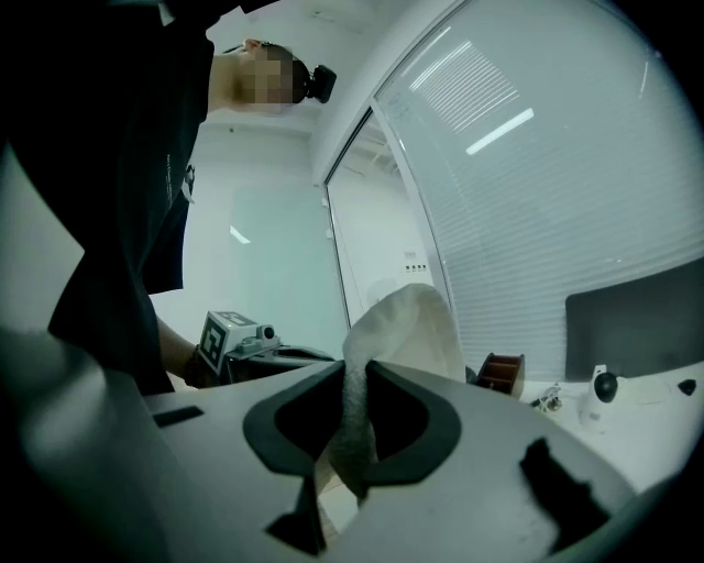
What is the distance between the camera and pixel (442, 356)?
A: 20.2 cm
B: 8.0 cm
C: 32.0 cm
D: 12.7 cm
Answer: D: 12.7 cm
If I drew a straight line from pixel (287, 245) to pixel (504, 230), how long would it be?
A: 43.4 cm
B: 141.7 cm
C: 78.4 cm
Answer: B: 141.7 cm
I'm trying to figure out if pixel (315, 333) or pixel (470, 211) is closer to the camera. Which?
A: pixel (470, 211)
B: pixel (315, 333)
Answer: A: pixel (470, 211)
Depth reading at pixel (209, 194)?
A: 222.1 cm
B: 116.9 cm
Answer: B: 116.9 cm
Between pixel (504, 230) and pixel (287, 245), what's closest to the camera?
A: pixel (504, 230)
B: pixel (287, 245)
Answer: A: pixel (504, 230)
What's the distance between pixel (315, 333) and pixel (442, 356)?
A: 128.3 cm
B: 246.2 cm
Answer: A: 128.3 cm
So how far away from us is pixel (271, 244) in this picture?
A: 130.7 cm
B: 279.5 cm
C: 597.4 cm
Answer: A: 130.7 cm
